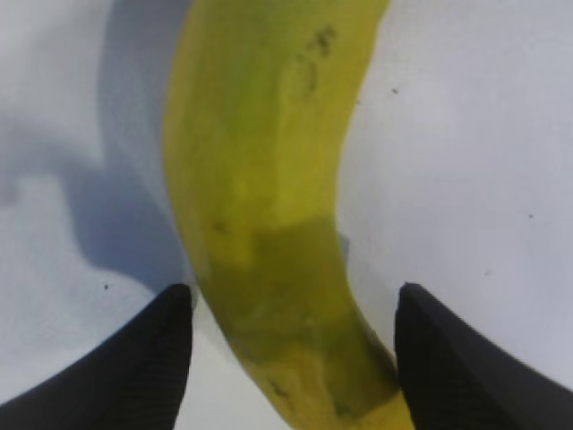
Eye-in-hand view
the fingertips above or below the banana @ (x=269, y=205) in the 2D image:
below
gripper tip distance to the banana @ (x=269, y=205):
0.051 meters
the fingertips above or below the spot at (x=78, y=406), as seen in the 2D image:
above
